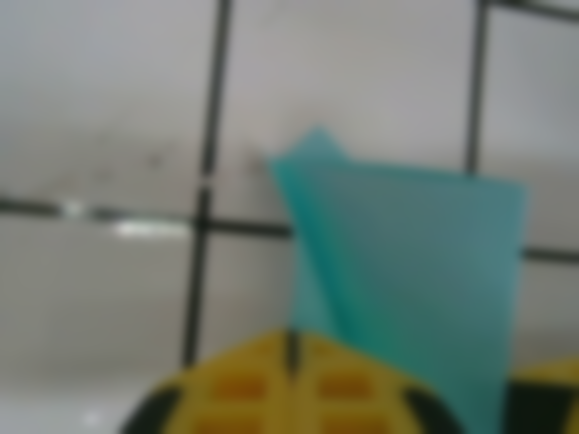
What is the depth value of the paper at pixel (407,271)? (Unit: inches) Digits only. 5.1
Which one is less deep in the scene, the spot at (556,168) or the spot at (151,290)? spot at (151,290)
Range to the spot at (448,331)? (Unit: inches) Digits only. 5.2
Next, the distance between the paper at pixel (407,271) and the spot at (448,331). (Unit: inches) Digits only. 1.1
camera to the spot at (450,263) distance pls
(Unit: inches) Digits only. 5.2
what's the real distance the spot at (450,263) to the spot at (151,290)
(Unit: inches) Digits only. 4.2
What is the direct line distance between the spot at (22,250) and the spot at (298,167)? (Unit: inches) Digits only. 3.7
